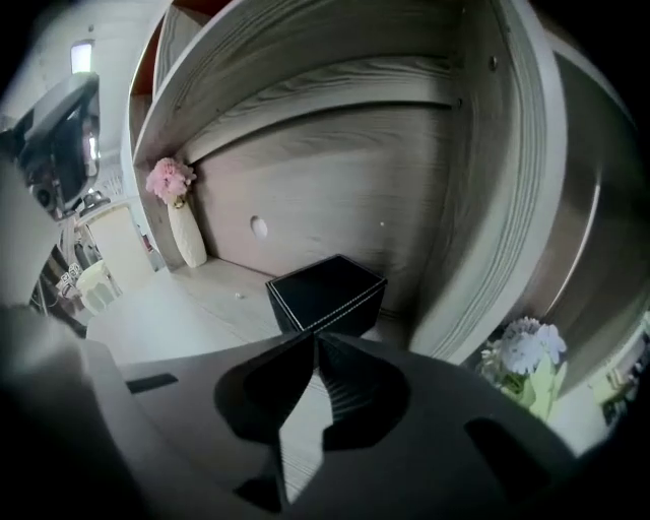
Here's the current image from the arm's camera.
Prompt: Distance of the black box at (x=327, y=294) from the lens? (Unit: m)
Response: 0.158 m

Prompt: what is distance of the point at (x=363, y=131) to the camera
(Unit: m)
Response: 0.138 m

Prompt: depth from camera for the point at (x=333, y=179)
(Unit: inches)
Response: 7.2 in

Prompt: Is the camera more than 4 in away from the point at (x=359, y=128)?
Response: yep

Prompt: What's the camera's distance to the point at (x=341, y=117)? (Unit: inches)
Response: 5.4 in

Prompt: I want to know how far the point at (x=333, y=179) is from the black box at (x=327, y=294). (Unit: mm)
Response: 141 mm

